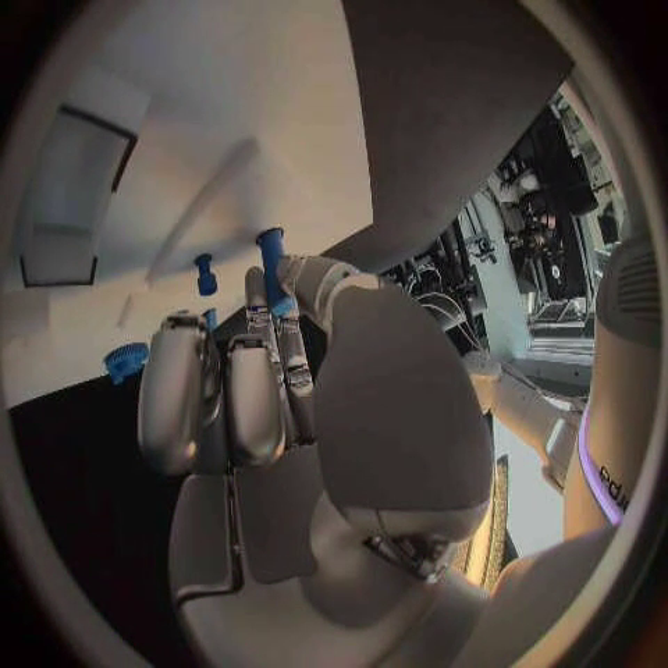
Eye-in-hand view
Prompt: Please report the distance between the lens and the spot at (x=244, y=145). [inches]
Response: 2.5 inches

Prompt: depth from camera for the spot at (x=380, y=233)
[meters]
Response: 0.253 meters

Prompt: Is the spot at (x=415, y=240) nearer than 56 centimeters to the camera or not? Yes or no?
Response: Yes

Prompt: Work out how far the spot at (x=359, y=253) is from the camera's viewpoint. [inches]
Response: 11.9 inches

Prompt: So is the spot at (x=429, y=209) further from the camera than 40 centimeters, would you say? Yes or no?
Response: No

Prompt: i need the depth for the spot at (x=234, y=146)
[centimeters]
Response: 6.1 centimeters

